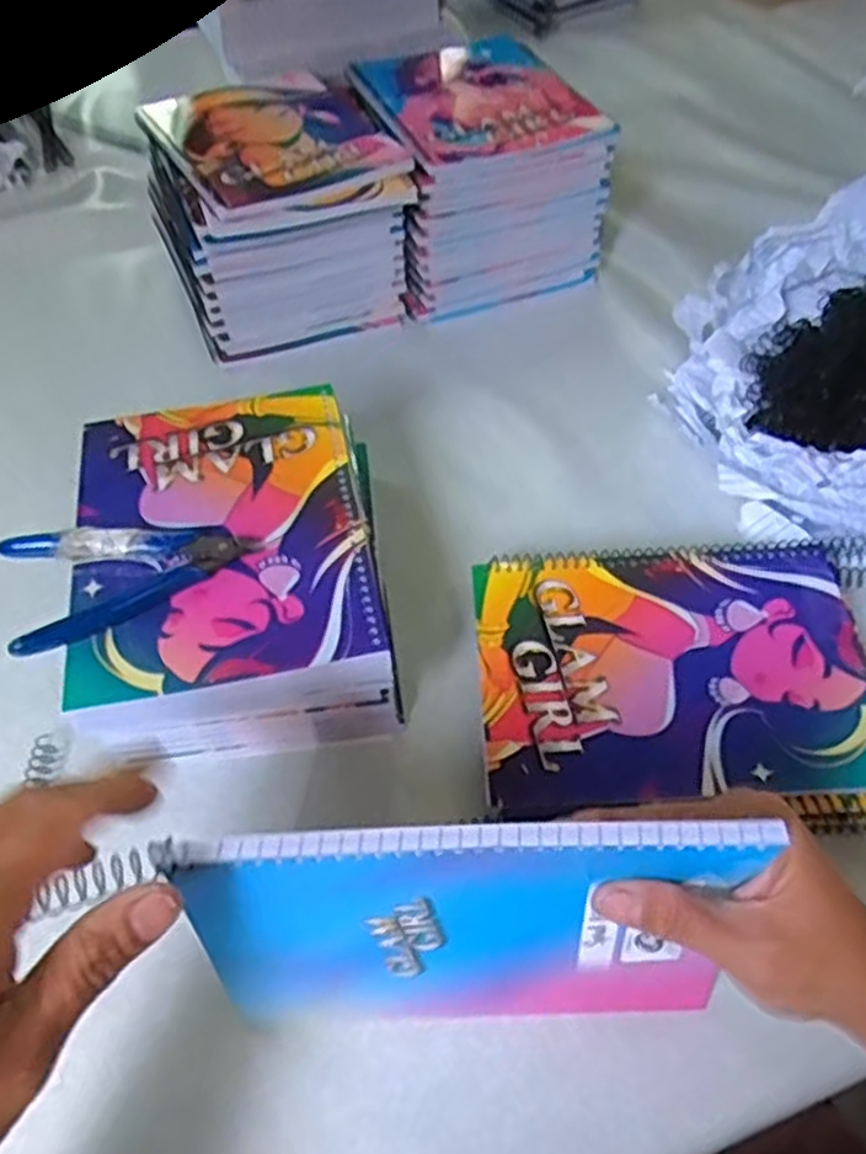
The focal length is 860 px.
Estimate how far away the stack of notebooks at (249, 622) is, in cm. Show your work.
Edges: (237, 399), (237, 753)
Actual size ≈ 19.5 cm
Size in the image = 753 - 399 = 354 px
Depth = focal length · actual size / size in the image = 860 · 19.5 / 354 = 47.4 cm
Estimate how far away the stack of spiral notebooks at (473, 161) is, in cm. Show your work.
Edges: (470, 45), (531, 297)
Actual size ≈ 21.7 cm
Size in the image = √((531 - 470)² + (297 - 45)²) = 259 px
Depth = focal length · actual size / size in the image = 860 · 21.7 / 259 = 72.1 cm
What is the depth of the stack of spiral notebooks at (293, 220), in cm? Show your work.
Edges: (223, 85), (288, 350)
Actual size ≈ 22.0 cm
Size in the image = √((288 - 223)² + (350 - 85)²) = 273 px
Depth = focal length · actual size / size in the image = 860 · 22.0 / 273 = 69.3 cm
